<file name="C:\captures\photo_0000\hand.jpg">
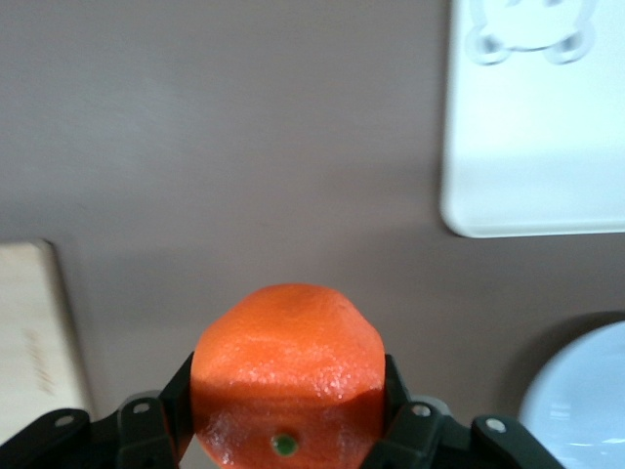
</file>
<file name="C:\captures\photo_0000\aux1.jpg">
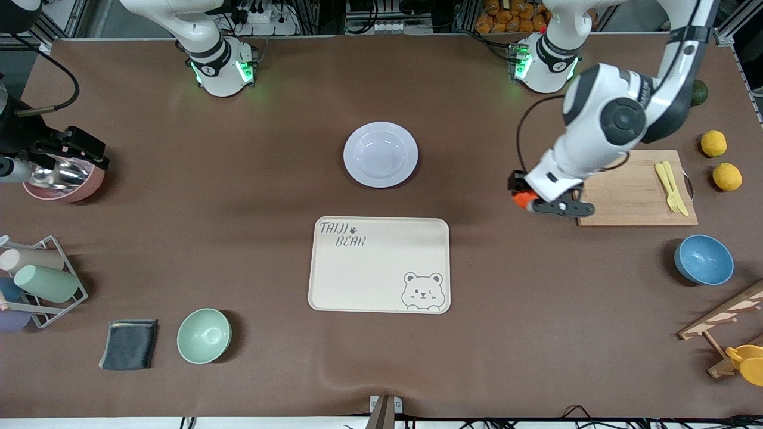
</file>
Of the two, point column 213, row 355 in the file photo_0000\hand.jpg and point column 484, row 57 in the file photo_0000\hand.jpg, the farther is point column 484, row 57 in the file photo_0000\hand.jpg.
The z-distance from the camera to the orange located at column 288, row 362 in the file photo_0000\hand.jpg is 13 cm.
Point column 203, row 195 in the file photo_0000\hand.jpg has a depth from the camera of 35 cm.
